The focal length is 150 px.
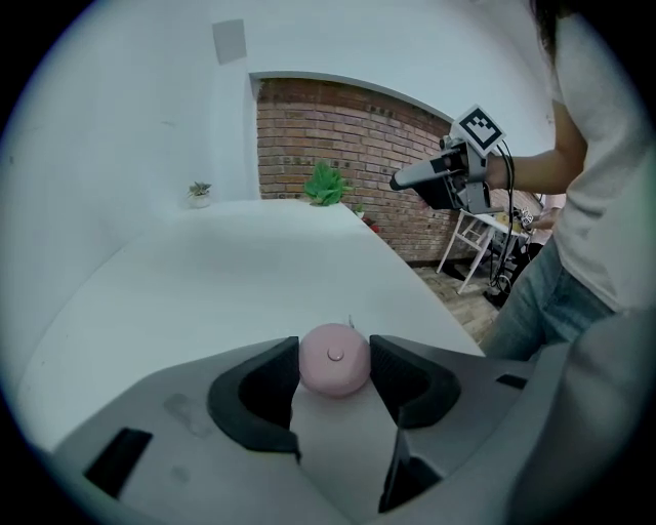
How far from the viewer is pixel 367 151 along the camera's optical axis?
0.91m

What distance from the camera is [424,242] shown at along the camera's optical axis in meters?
1.45

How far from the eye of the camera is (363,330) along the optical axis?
0.13 meters

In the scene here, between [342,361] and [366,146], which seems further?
[366,146]

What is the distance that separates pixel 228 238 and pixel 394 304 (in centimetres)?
28.2

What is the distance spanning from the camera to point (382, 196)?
1.11 metres

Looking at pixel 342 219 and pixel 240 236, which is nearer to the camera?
pixel 240 236

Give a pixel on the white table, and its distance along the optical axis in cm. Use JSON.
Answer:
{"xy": [226, 287], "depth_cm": 15.3}

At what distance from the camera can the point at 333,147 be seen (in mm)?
860

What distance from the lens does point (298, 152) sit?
33.20 inches

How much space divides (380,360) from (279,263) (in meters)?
0.17

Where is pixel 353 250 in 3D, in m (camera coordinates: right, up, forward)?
(0.036, 0.021, 0.243)

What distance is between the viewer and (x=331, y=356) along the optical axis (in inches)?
3.31

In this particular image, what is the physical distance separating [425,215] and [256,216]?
1457 mm

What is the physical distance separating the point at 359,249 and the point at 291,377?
205 millimetres

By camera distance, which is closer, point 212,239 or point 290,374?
point 290,374

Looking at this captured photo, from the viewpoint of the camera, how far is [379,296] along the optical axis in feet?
0.54

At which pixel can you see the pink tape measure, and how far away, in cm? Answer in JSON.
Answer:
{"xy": [334, 358], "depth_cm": 8.3}

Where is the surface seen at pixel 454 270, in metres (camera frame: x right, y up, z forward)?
(1.537, -0.075, 1.616)
